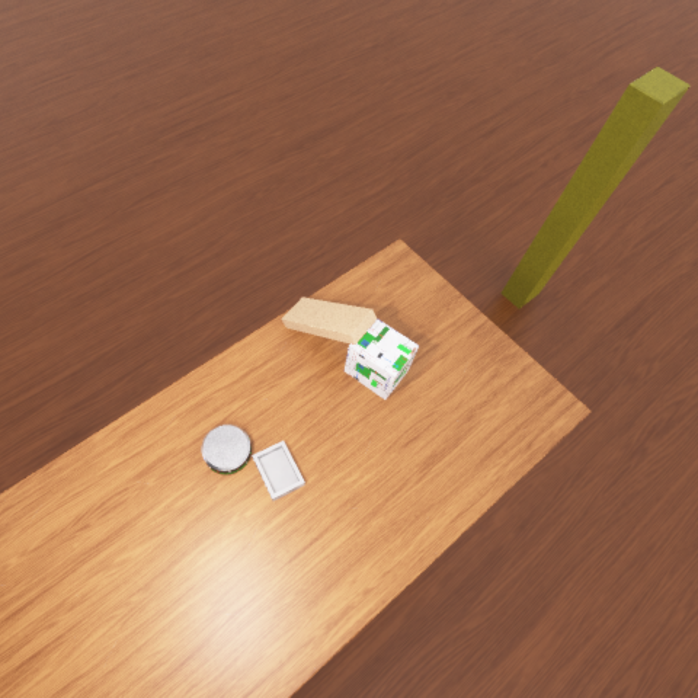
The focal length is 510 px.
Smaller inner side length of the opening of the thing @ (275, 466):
4.8 centimetres
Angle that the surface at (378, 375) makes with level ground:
89°
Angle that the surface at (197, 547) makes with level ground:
0°
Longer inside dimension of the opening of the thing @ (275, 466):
7.1 centimetres
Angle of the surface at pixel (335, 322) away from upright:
56°
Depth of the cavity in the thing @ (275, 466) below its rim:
1.5 centimetres
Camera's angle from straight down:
29°
